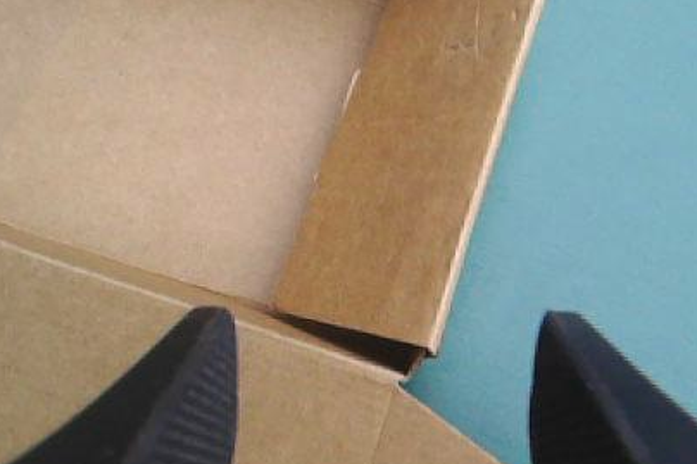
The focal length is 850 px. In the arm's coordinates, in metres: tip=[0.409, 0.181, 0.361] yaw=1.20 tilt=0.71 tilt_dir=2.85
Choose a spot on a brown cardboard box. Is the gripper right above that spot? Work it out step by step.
Brown cardboard box: at (163, 57)
Spot straight below the gripper: (404, 416)
Error right in the image: about -0.122 m
Error up in the image: about 0.170 m
Image right, in the arm's axes = (cos(yaw), sin(yaw)) = (cos(1.20), sin(1.20)) = (0.362, 0.932)
Image up, in the arm's axes = (-sin(yaw), cos(yaw)) = (-0.932, 0.362)
Move = error right * image right + error up * image up = -0.122 * (0.362, 0.932) + 0.170 * (-0.932, 0.362) = (-0.203, -0.052) m
New position = tip + move = (0.409, 0.181) + (-0.203, -0.052) = (0.206, 0.129) m
Distance to move = sqrt((-0.203)^2 + (-0.052)^2) = 0.210 m
Lined up (within 0.02 m)? 0.210 >= 0.02, so no
